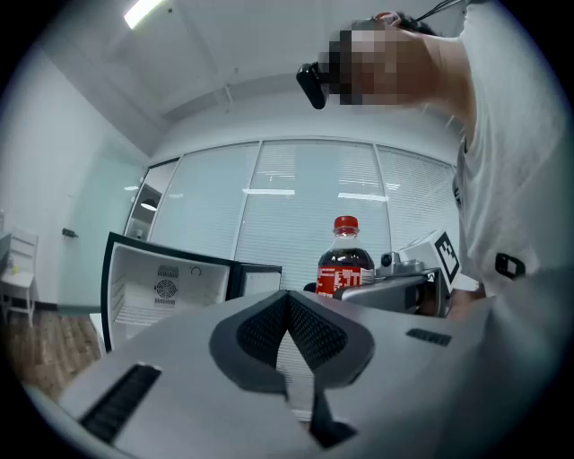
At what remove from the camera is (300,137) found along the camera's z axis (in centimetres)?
113.8

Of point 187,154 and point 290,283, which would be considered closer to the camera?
point 290,283

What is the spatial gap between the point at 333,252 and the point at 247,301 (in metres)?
0.086

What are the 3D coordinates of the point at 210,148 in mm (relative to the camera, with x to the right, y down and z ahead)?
(-890, -922, 1300)

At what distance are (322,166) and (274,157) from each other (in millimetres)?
433

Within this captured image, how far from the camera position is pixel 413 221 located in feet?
2.638

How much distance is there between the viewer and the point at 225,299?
0.433m

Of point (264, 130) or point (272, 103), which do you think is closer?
point (264, 130)

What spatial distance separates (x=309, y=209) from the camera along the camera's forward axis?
0.947m

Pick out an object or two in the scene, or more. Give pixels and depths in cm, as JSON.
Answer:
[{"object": "bottle", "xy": [345, 261], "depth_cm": 11.3}]

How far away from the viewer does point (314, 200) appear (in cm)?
96.3

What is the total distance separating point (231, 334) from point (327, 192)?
1026 millimetres

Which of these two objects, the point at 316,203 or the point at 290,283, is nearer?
the point at 290,283

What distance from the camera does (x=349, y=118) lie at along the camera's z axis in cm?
116.2

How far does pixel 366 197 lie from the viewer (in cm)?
91.6

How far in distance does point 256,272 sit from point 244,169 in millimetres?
973

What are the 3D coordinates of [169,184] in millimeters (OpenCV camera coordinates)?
(-1404, -523, 1258)

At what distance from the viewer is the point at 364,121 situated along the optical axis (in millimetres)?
1130
